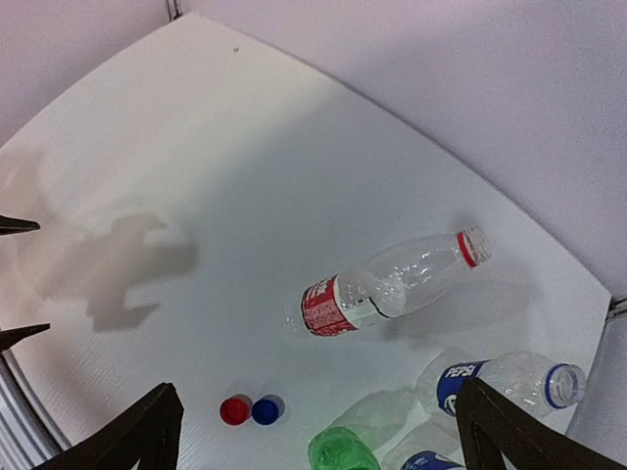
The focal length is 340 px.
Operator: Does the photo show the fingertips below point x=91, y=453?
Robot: No.
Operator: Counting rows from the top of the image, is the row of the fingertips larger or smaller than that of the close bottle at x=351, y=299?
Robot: The row number is larger for the fingertips.
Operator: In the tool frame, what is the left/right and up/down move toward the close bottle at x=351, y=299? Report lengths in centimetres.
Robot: To center the close bottle at x=351, y=299 on the tool axis, the gripper moves 3.1 centimetres right and 8.6 centimetres down.
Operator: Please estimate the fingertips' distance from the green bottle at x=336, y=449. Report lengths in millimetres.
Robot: The Euclidean distance from the gripper fingertips to the green bottle at x=336, y=449 is 287 millimetres.
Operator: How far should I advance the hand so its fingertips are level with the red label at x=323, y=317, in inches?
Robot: The approach-axis offset between the TCP and the red label at x=323, y=317 is 7.4 inches.
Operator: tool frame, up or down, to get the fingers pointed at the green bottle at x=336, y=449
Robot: In gripper coordinates, pointing straight at the green bottle at x=336, y=449 requires the gripper to move down.
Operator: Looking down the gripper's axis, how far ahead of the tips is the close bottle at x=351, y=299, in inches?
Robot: The axial distance from the jaws to the close bottle at x=351, y=299 is 6.9 inches.
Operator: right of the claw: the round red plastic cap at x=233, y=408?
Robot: no
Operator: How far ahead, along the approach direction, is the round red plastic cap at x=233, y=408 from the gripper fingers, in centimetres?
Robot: The forward distance from the fingertips along the gripper's pointing direction to the round red plastic cap at x=233, y=408 is 15.8 centimetres.
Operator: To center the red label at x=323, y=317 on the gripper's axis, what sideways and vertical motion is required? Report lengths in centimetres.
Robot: The alignment correction needed for the red label at x=323, y=317 in the gripper frame is 0.8 centimetres right and 11.6 centimetres down.
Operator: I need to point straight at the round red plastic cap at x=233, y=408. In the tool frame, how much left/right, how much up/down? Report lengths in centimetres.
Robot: In the gripper's frame, pointing the fingers straight at the round red plastic cap at x=233, y=408 calls for a shift of 9.2 centimetres left and 23.0 centimetres down.
